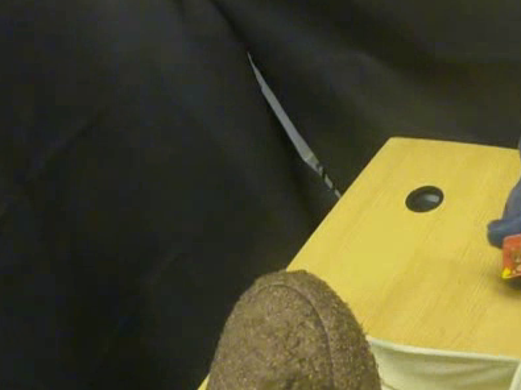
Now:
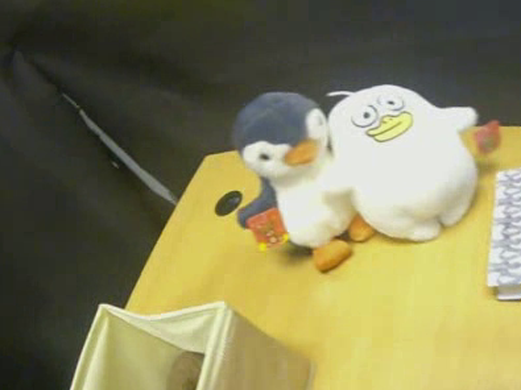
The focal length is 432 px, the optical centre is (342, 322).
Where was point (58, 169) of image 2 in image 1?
[211, 113]
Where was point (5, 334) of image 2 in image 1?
[102, 284]
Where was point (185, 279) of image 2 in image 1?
[362, 276]
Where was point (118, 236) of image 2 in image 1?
[253, 197]
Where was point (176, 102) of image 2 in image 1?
[380, 68]
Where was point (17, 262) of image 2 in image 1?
[138, 207]
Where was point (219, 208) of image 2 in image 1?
[412, 202]
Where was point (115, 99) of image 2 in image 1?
[301, 49]
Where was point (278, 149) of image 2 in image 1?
out of view
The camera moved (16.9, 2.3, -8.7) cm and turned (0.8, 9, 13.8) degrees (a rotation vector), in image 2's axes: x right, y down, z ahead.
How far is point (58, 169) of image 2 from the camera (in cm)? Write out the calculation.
In image 1: (211, 113)
Lens distortion: too large to triangulate
Depth ≈ 77.4 cm
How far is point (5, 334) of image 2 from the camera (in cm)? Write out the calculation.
In image 1: (102, 284)
Lens distortion: too large to triangulate
Depth ≈ 76.2 cm
